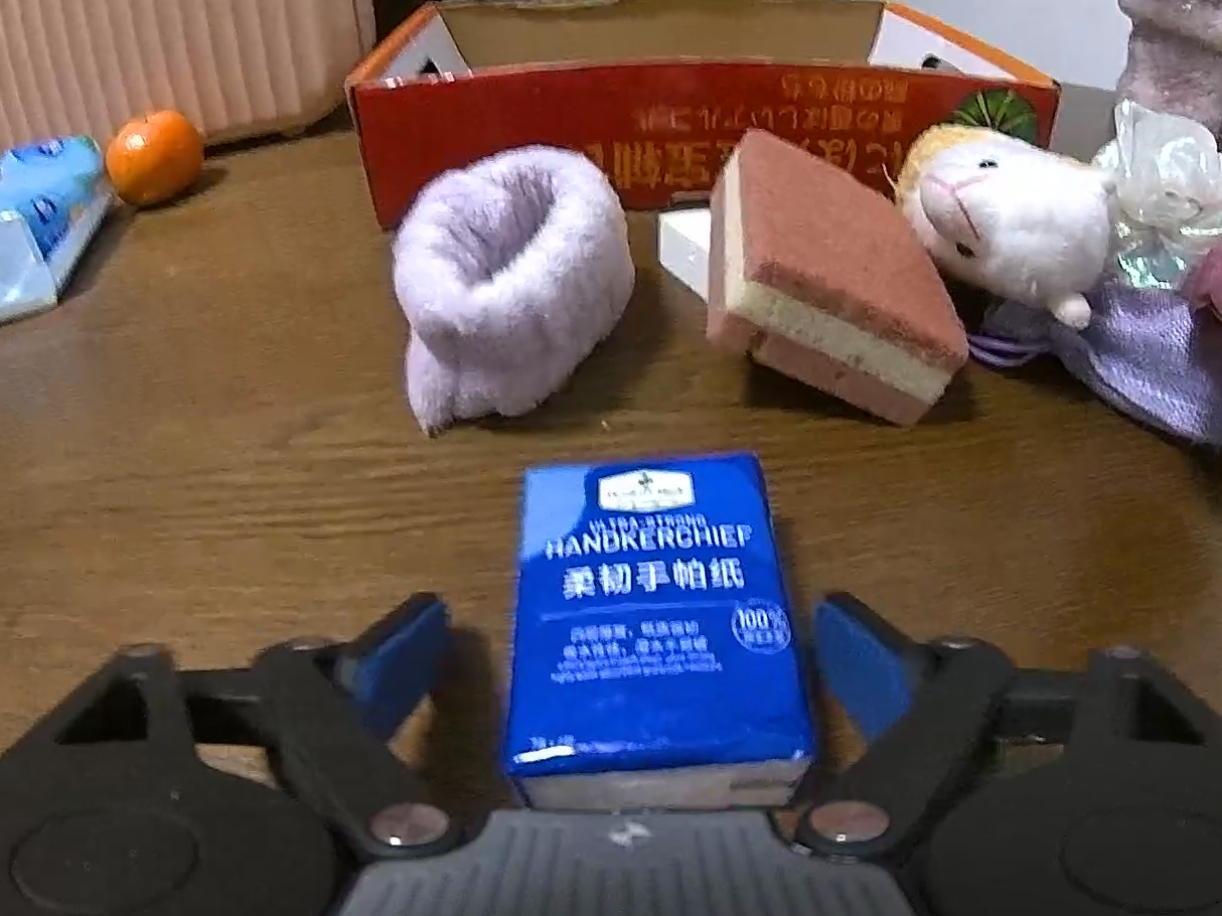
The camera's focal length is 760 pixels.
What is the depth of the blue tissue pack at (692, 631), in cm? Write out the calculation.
Physical size ≈ 5.2 cm
Opposite edges: (515, 637), (792, 628)
Size in pixels = √((792 - 515)² + (637 - 628)²) = 277 px
Distance = focal length · physical size / size in pixels = 760 · 5.2 / 277 = 14.3 cm
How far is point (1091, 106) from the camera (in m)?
0.542
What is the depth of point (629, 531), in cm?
15.2
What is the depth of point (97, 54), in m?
0.360
